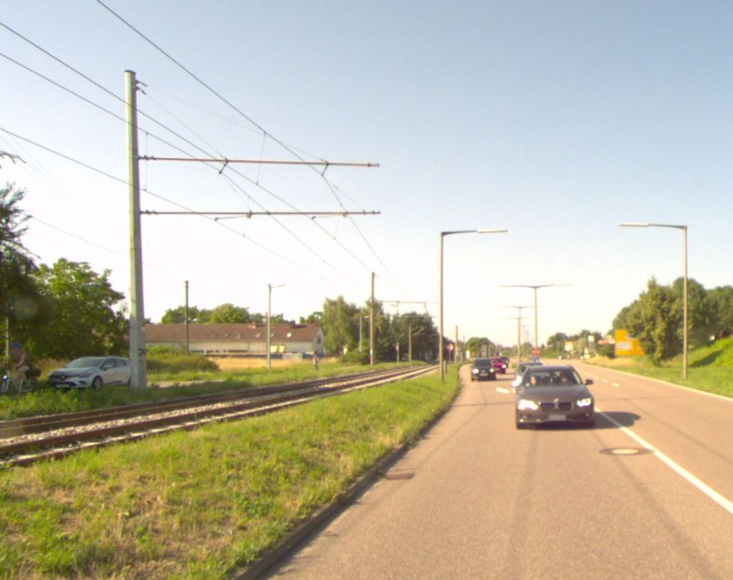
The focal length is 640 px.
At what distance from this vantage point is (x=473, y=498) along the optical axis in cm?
759

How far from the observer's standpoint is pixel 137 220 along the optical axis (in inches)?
903

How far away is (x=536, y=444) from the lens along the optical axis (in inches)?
469

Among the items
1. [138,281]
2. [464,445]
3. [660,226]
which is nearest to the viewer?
[464,445]

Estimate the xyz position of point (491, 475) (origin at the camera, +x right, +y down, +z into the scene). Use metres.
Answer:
(1.89, 2.71, 9.00)

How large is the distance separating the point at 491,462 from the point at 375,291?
2459 inches

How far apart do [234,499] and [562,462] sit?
17.5 feet

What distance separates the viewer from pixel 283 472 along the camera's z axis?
8.24 metres

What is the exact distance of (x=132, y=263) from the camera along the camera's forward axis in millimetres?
22349

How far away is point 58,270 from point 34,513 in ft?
157

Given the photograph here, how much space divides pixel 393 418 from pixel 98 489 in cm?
894

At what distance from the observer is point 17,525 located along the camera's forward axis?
5.27m

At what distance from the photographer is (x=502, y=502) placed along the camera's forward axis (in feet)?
23.7

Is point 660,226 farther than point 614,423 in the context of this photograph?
Yes

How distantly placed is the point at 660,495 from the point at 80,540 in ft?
19.2

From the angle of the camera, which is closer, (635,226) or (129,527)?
(129,527)

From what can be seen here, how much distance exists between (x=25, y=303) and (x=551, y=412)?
24235mm

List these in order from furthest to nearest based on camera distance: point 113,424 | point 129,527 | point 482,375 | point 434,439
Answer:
1. point 482,375
2. point 113,424
3. point 434,439
4. point 129,527

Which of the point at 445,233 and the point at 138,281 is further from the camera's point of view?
the point at 445,233

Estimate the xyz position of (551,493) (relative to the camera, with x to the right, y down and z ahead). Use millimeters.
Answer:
(2338, 2539, 7467)

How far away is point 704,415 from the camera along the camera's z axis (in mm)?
15182

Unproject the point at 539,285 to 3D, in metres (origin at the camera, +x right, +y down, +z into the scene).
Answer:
(18.15, -0.64, 63.59)

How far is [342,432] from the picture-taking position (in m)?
11.7
